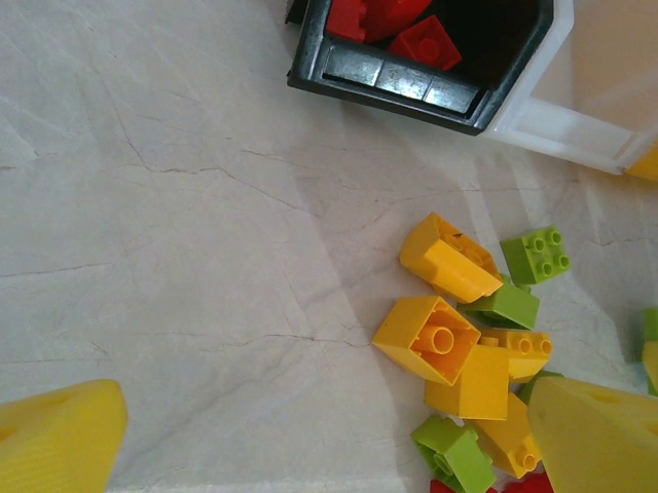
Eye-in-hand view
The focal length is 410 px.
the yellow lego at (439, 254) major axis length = 5.5 centimeters
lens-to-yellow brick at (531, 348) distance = 22.6 centimeters
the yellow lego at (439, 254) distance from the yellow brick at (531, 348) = 7.9 centimeters
